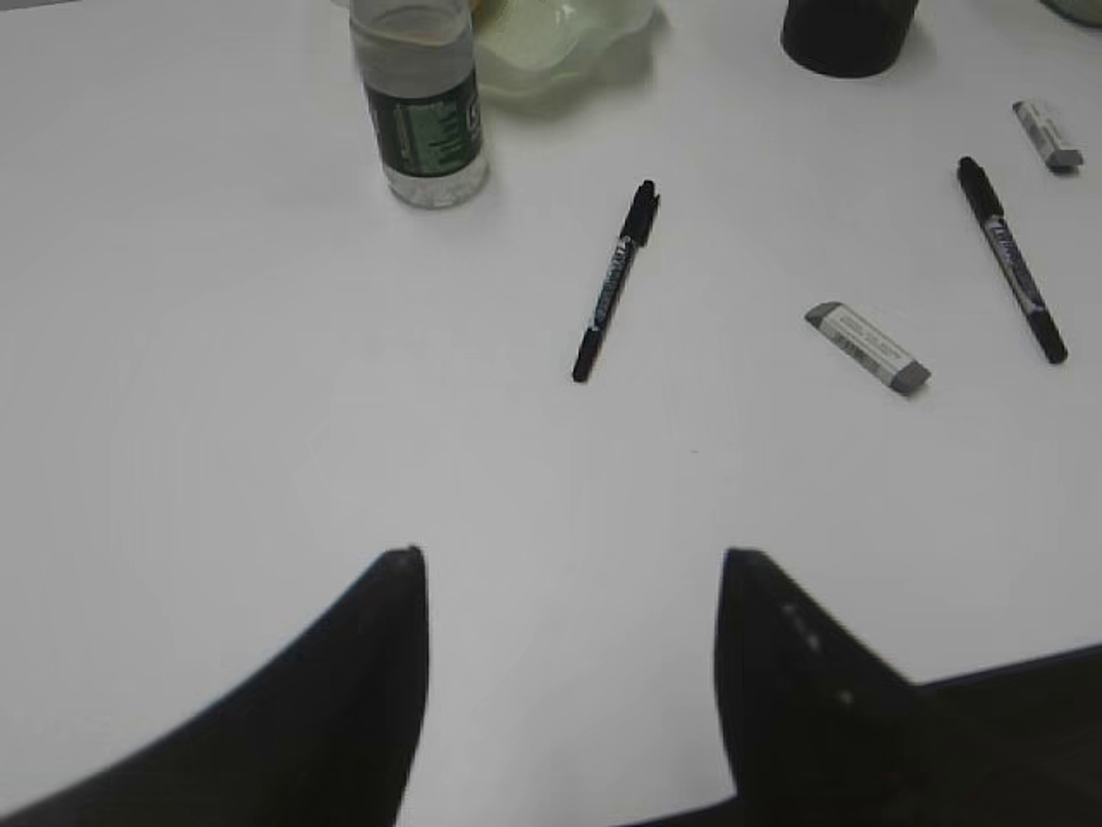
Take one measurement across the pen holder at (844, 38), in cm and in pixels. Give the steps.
Actual size ≈ 7.5 cm
Edges: (782, 38), (904, 38)
Size in the image = 904 - 782 = 122 px
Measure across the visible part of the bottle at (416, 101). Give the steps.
Actual size ≈ 5.7 cm
Edges: (368, 107), (478, 95)
Size in the image = sqrt((478 - 368)^2 + (107 - 95)^2) = 111 px
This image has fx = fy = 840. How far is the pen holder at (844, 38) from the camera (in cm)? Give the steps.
Distance from the camera = focal length * actual size / size in the image = 840 * 7.5 / 122 = 51.6 cm
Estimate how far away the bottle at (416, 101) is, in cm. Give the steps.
Distance from the camera = focal length * actual size / size in the image = 840 * 5.7 / 111 = 43.1 cm
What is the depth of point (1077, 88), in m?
0.540
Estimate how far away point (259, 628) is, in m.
0.351
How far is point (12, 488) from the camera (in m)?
0.390
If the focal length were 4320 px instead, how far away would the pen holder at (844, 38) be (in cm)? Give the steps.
Distance from the camera = focal length * actual size / size in the image = 4320 * 7.5 / 122 = 265.6 cm
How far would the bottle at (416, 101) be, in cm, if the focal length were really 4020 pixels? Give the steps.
Distance from the camera = focal length * actual size / size in the image = 4020 * 5.7 / 111 = 206.4 cm
